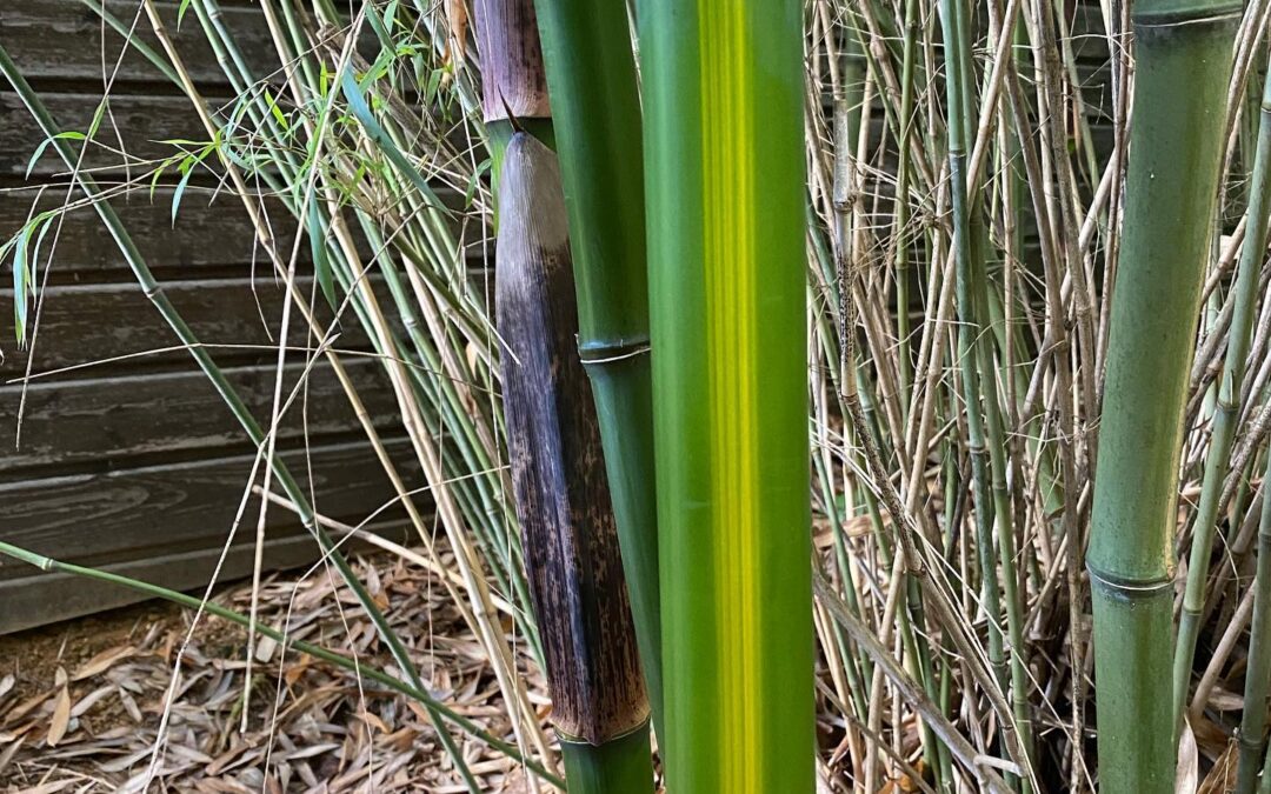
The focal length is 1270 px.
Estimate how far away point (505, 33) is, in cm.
48.0
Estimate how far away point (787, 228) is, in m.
0.360
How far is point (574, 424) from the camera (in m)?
0.502
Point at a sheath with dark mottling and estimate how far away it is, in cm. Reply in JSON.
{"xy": [561, 462], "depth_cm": 50.3}
